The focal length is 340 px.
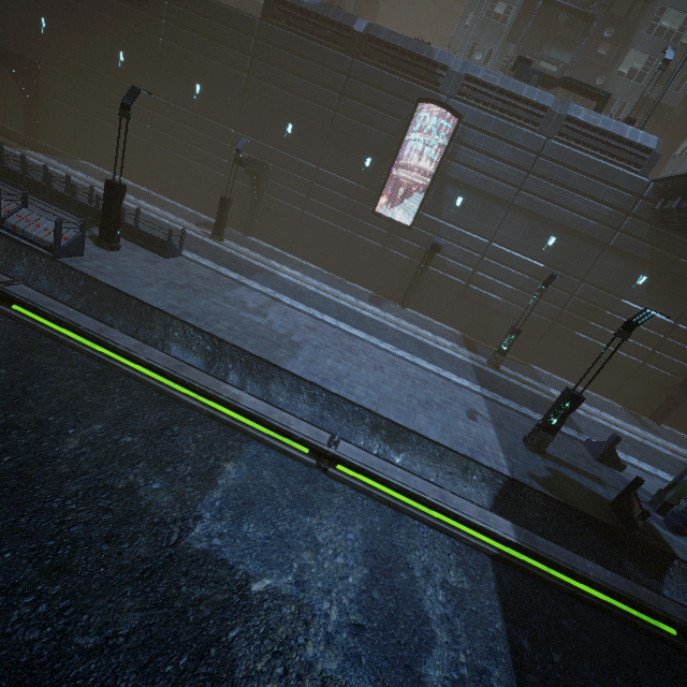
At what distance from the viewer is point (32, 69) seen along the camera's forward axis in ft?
77.0

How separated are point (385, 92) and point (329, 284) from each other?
11.7m

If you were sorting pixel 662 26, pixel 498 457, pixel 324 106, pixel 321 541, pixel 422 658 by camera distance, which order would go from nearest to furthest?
pixel 422 658
pixel 321 541
pixel 498 457
pixel 324 106
pixel 662 26

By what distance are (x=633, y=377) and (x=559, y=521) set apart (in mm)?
17913

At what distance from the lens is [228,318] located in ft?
39.3

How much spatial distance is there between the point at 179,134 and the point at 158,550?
26015 mm

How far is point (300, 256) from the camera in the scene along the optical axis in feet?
80.0

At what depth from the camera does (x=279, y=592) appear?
6.02 metres

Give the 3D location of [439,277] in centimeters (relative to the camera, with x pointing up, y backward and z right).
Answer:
(435, -2264, 633)

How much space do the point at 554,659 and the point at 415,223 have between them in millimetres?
20519

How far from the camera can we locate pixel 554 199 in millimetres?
19891

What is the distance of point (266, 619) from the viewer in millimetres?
5586

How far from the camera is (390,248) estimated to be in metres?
22.9

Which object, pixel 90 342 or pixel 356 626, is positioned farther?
pixel 90 342

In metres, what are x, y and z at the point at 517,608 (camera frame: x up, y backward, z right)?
(-5.84, -7.58, 3.85)

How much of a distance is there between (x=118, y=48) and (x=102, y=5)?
223cm

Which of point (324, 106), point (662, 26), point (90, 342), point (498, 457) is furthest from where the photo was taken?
point (662, 26)

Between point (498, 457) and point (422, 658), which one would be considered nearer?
point (422, 658)

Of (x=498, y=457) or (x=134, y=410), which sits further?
(x=498, y=457)

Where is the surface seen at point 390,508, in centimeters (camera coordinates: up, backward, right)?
(-417, -869, 118)

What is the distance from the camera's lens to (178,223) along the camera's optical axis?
2014 centimetres

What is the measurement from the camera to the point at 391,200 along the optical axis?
21766 mm

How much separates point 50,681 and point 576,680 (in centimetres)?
882
